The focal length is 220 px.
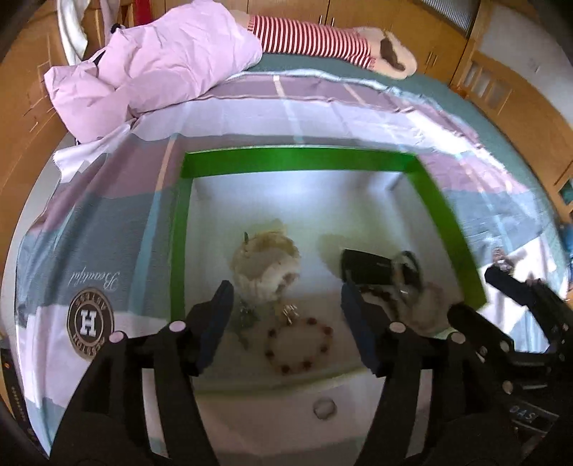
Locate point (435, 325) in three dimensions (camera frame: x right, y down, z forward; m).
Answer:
(0.167, 0.109, 0.188)

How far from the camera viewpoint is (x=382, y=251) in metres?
0.240

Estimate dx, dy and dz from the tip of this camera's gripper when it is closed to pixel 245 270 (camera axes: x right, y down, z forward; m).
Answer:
(-0.034, -0.001, 0.048)

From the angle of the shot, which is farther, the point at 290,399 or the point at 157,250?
the point at 157,250

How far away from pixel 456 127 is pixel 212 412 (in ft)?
2.862

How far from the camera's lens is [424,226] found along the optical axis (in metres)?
0.239

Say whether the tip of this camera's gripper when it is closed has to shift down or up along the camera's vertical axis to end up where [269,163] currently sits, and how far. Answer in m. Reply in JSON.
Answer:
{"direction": "up", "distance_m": 0.101}

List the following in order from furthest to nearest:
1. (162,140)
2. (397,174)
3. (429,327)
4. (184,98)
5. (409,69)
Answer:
1. (409,69)
2. (184,98)
3. (162,140)
4. (397,174)
5. (429,327)

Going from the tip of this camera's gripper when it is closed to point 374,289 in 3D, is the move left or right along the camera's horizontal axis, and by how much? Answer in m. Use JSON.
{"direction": "right", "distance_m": 0.091}

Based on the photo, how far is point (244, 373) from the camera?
0.520 ft

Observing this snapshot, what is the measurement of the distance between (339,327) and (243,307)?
91 mm

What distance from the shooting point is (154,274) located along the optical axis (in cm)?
19.4

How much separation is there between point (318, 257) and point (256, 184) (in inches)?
4.10

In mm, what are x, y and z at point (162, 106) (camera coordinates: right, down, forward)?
(-239, -237, 330)

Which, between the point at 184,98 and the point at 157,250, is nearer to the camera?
the point at 157,250

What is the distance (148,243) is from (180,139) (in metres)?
0.188

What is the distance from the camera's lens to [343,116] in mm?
401

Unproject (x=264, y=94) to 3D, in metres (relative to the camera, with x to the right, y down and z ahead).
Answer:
(-0.048, -0.291, 0.417)

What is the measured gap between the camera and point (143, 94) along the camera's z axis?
274 millimetres

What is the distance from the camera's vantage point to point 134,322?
16.3 centimetres

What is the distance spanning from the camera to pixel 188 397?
0.141ft

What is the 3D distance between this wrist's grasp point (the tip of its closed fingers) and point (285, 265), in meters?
0.046

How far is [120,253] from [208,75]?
40.2 cm

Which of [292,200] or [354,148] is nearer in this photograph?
[354,148]

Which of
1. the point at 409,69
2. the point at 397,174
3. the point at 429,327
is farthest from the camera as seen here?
the point at 409,69

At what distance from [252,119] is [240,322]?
1.072ft

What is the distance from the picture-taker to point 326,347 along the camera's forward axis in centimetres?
17.8
